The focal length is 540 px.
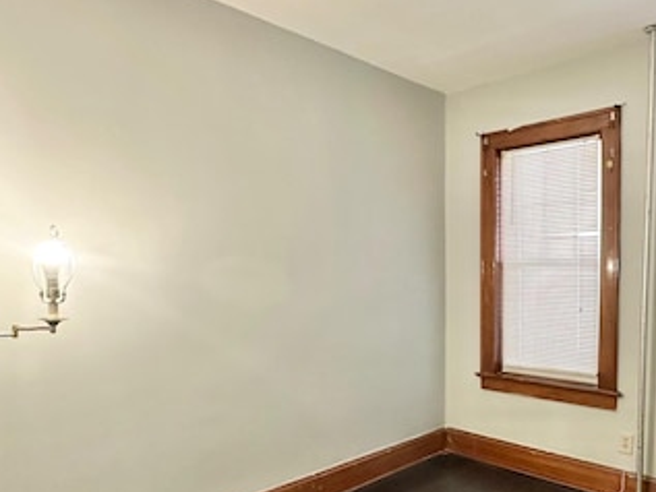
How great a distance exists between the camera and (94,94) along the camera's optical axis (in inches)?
96.2

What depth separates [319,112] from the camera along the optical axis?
3.20 meters

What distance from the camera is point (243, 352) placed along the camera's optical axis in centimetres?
281

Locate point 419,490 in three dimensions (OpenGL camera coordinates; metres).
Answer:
(0.57, -1.51, -3.12)

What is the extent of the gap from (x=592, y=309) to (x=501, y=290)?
673 mm

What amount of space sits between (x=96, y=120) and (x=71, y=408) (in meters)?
1.16

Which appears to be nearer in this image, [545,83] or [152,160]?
[152,160]

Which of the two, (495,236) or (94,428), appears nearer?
(94,428)

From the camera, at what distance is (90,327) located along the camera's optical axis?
2.37 metres

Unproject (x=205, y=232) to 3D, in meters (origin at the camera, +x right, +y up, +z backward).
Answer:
(-0.55, 0.04, -2.71)

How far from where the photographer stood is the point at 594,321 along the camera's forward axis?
3.01 m

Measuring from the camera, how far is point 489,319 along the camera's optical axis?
3.58 m

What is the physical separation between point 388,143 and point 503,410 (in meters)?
1.95

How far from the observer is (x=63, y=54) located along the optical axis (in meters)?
2.38

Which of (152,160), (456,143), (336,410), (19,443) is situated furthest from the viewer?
(456,143)

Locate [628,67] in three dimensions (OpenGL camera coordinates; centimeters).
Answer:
(170, 100, -292)

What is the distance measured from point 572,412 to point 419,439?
108 cm

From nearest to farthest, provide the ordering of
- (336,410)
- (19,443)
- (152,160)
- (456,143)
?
(19,443) < (152,160) < (336,410) < (456,143)

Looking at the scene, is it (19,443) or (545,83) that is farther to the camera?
(545,83)

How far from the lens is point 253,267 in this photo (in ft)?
9.43

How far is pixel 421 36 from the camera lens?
3021 mm

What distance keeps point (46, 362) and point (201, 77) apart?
1.42 meters

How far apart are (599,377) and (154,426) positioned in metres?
2.41
